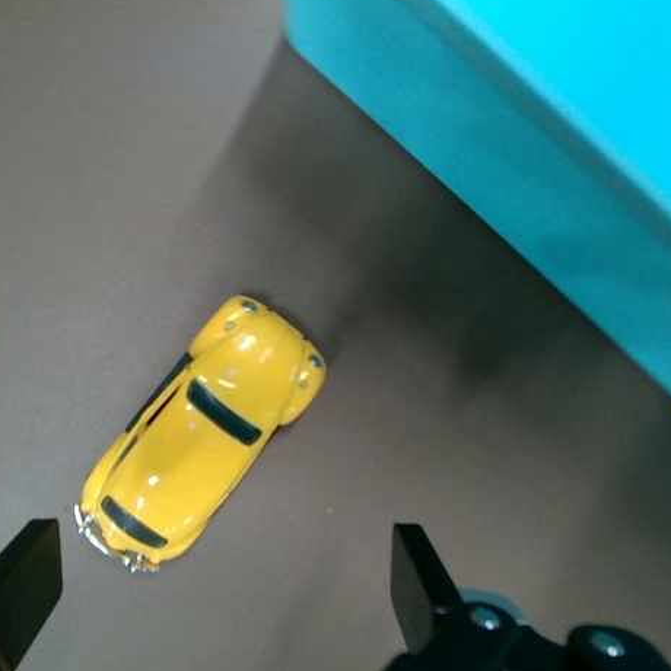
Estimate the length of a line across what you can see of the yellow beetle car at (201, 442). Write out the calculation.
Real span ≈ 4.3 cm
Edges: (149, 399), (242, 476)
Span in pixels = √((242 − 149)² + (476 − 399)²) = 121 px
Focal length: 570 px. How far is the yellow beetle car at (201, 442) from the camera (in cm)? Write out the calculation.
Depth = focal length × real span / span in pixels = 570 × 4.3 / 121 = 20.3 cm
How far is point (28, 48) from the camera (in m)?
0.214
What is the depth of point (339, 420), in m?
0.225
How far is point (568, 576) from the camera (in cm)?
23.0
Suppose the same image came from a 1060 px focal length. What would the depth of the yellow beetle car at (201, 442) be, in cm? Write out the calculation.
Depth = focal length × real span / span in pixels = 1060 × 4.3 / 121 = 37.7 cm
